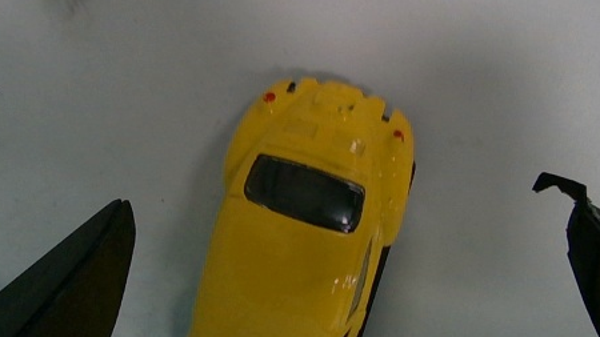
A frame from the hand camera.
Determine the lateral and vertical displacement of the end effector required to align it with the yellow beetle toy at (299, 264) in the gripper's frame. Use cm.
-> left by 0.7 cm, down by 2.0 cm
